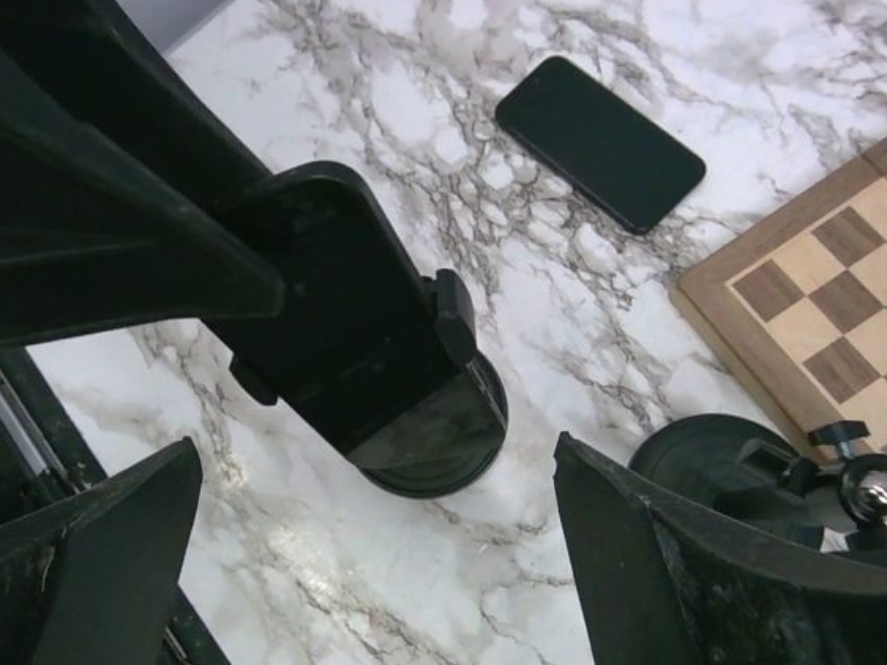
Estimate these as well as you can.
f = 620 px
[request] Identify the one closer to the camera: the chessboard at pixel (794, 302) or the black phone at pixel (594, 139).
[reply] chessboard
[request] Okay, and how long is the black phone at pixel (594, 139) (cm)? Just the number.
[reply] 14.5
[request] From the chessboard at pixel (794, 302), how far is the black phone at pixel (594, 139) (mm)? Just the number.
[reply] 174
